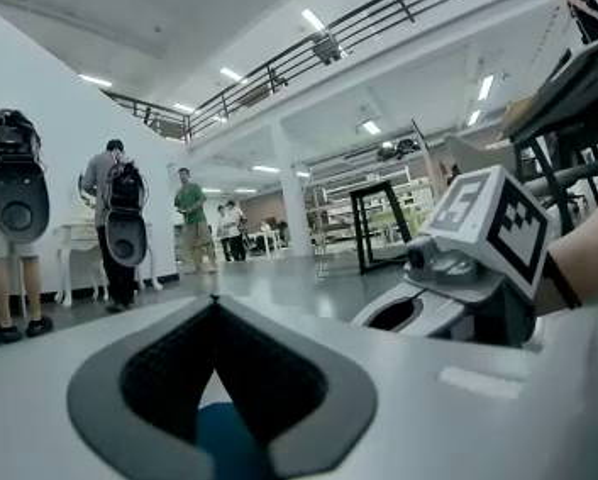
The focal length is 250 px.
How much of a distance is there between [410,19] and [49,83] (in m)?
4.830

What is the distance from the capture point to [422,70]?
3392 mm

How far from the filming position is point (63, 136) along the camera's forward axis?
66.95 inches

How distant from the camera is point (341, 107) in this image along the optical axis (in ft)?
13.664

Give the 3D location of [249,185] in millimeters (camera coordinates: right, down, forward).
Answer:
(-1384, -1560, 7292)

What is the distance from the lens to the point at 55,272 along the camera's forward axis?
1.717 metres

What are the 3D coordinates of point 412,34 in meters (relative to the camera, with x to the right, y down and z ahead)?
(1.717, -2.517, 2.787)

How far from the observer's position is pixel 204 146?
4711mm

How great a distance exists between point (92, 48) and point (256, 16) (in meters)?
4.261

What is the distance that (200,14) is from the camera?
407.8 centimetres

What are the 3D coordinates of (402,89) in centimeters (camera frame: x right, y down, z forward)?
(191.5, -241.1, 400.1)

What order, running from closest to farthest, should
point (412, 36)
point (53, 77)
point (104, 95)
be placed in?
point (53, 77)
point (104, 95)
point (412, 36)

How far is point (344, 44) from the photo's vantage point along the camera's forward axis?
363.4cm

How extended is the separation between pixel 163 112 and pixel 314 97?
3.612 metres

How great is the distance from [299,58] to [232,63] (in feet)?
9.412

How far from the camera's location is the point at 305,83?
3.553 meters

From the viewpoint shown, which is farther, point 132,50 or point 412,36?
point 132,50

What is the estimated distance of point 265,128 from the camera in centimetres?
420.0

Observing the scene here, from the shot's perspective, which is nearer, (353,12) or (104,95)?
(104,95)

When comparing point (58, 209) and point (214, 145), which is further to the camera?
point (214, 145)

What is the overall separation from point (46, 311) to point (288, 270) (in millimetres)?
2495

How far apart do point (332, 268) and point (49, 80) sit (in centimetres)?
371.9

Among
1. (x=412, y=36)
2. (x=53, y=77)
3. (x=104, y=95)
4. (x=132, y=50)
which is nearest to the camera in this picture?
(x=53, y=77)
